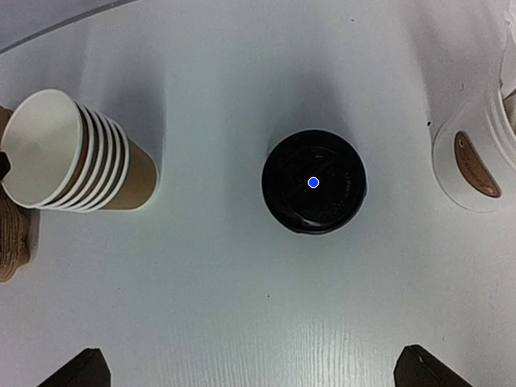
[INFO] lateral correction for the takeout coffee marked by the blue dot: Right.
